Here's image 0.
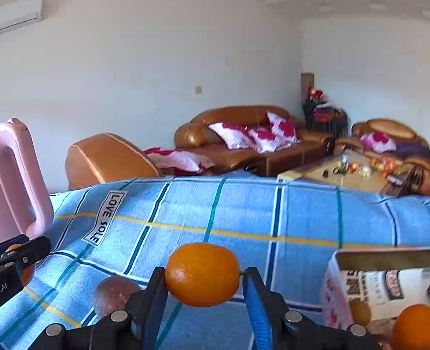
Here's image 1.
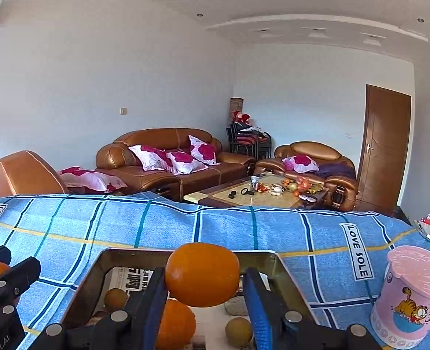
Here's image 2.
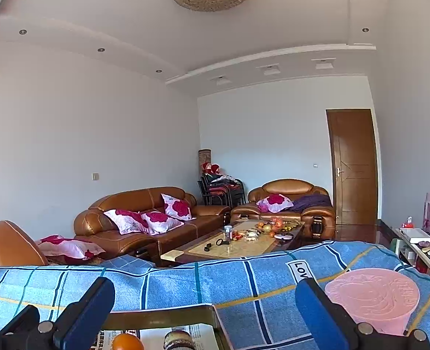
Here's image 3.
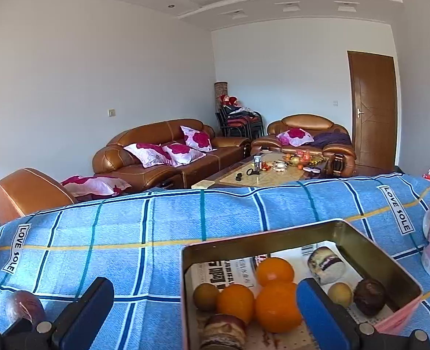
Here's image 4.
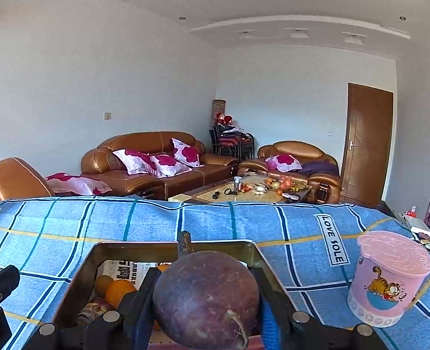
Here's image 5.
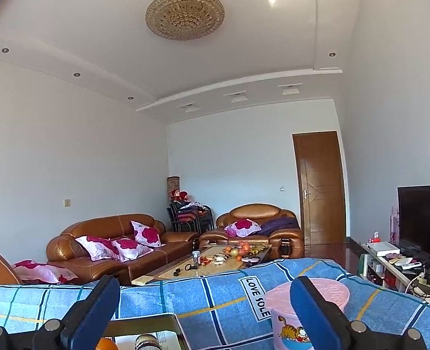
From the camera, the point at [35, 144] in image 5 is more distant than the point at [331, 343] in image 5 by 195.3 cm.
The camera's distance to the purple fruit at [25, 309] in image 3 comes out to 13.0 cm.
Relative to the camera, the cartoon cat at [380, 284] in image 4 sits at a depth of 16.1 cm.
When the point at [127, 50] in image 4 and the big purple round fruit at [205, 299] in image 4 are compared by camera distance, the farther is the point at [127, 50] in image 4.
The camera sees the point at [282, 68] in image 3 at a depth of 373.0 cm.
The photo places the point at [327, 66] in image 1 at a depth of 344.0 cm.
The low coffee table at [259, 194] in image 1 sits 165.9 cm from the camera.
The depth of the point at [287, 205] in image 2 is 317.0 cm.
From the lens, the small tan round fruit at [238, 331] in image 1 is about 15.3 cm away.
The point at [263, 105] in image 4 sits 412.5 cm from the camera.
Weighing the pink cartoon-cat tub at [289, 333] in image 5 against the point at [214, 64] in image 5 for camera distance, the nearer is the pink cartoon-cat tub at [289, 333] in image 5.
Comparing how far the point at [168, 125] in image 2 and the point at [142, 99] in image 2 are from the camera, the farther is the point at [168, 125] in image 2.
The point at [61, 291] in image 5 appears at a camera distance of 30.0 cm.
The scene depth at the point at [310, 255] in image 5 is 318.8 cm.
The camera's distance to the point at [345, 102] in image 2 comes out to 354.0 cm.
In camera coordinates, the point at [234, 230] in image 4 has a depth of 31.7 cm.
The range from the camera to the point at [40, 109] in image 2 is 187.3 cm.
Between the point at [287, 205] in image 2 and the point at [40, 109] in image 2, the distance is 347.4 cm.
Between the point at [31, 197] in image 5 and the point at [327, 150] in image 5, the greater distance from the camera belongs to the point at [327, 150] in image 5.
